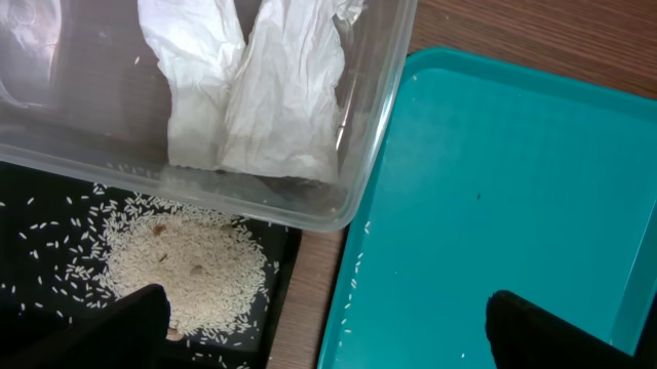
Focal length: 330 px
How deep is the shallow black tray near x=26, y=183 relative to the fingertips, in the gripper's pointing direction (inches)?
7.0
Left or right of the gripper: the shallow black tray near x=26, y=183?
left
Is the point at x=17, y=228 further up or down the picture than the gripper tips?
up
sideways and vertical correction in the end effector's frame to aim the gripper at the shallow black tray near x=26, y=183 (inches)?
10.0 to the left; 1.9 down
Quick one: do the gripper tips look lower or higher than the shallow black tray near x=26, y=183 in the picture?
lower
